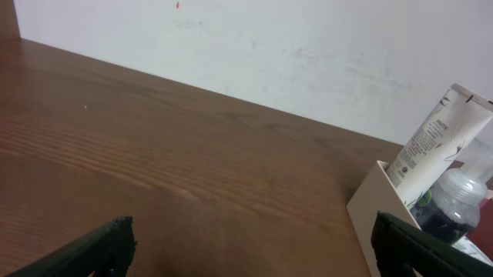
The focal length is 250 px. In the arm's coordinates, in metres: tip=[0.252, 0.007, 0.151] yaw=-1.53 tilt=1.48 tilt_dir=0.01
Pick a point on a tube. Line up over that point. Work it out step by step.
Tube: pixel (461, 115)
Spot straight below the gripper: below the image
Error right in the image ≈ 0.234 m
Error up in the image ≈ 0.180 m
Image right, in the arm's axes = (cos(yaw), sin(yaw)) = (cos(-1.53), sin(-1.53)) = (0.041, -0.999)
Image up, in the arm's axes = (-sin(yaw), cos(yaw)) = (0.999, 0.041)
Move = error right × image right + error up × image up = 0.234 × (0.041, -0.999) + 0.180 × (0.999, 0.041) = (0.189, -0.226) m
New position = tip + move = (0.252, 0.007) + (0.189, -0.226) = (0.441, -0.219) m
Distance to move = √(0.189² + (-0.226)²) = 0.295 m
Lined up already (within 0.02 m)? 0.295 ≥ 0.02, so no
